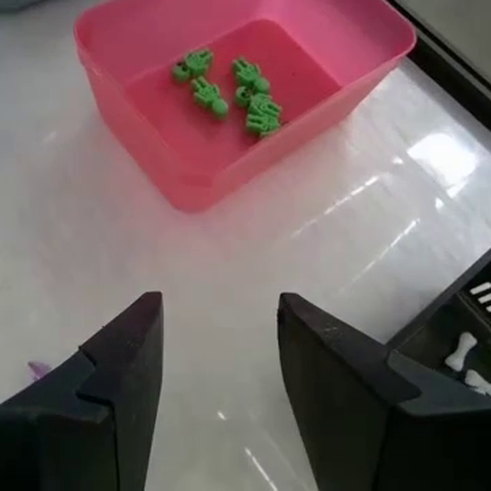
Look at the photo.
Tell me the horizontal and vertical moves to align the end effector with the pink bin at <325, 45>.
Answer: Jog 3.6 inches to the right and 3.0 inches up.
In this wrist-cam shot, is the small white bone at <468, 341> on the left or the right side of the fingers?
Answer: Right!
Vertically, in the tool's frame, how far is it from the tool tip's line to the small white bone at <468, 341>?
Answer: Jog 3.7 inches down.
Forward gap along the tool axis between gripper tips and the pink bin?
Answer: Around 10.5 inches forward.
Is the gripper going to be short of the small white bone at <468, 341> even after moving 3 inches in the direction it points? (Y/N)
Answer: Y
